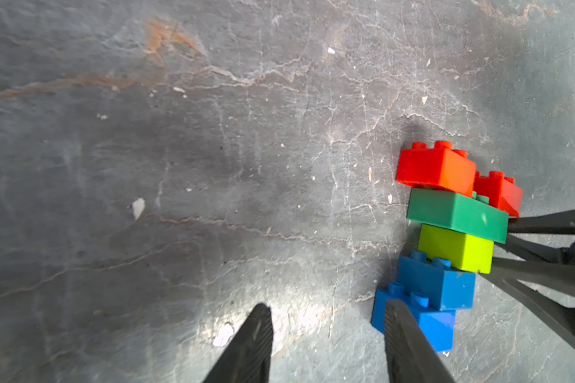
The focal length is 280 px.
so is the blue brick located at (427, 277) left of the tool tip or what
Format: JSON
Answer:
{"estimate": false}
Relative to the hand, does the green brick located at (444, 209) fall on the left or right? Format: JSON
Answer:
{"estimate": "right"}
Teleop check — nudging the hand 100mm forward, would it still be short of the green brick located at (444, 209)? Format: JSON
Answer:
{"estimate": false}
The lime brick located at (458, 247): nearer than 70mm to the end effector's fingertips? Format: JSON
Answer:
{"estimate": false}
